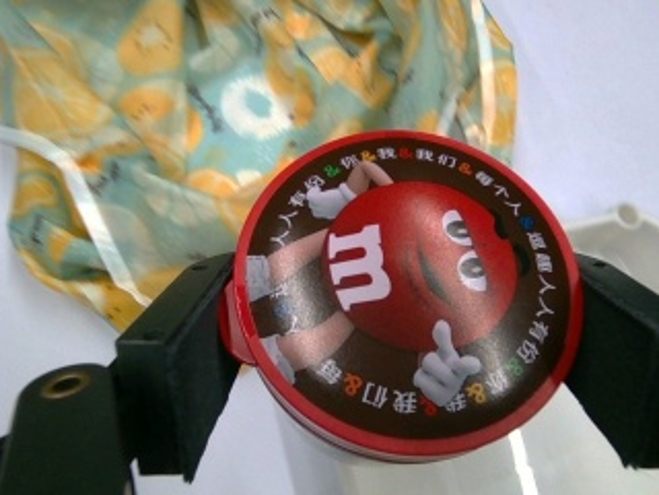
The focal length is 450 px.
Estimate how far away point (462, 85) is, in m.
0.256
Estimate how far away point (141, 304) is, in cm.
19.6
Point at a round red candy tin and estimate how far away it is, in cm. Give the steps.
Position in the image: (402, 314)
Opposite edges: (282, 172), (527, 417)
Apparent size = √((527 - 282)² + (417 - 172)²) = 346 px
Physical size ≈ 6.4 cm
Distance = focal length × physical size / apparent size = 450 × 6.4 / 346 = 8.3 cm
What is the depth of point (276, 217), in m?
0.086
